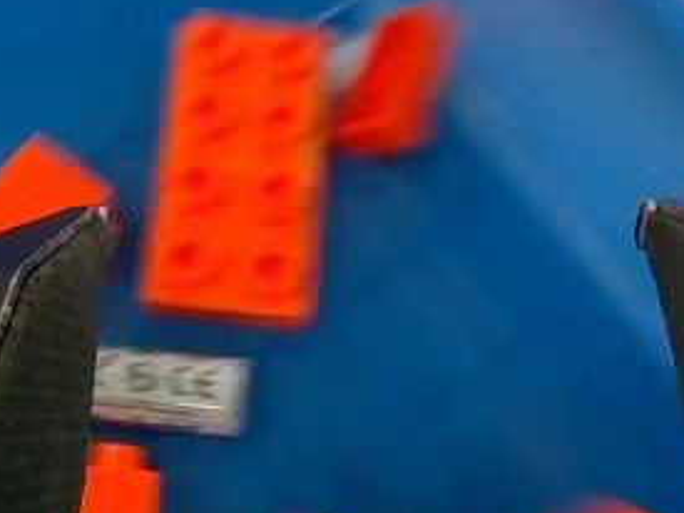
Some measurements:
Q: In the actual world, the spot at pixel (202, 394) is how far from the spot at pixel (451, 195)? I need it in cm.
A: 5.7
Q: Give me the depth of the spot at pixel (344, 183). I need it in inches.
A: 6.8
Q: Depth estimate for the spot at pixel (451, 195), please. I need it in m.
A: 0.176
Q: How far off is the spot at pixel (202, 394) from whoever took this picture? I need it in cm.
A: 15.2
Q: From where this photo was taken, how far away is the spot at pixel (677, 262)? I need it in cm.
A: 9.9
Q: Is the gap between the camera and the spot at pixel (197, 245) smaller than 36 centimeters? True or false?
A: True
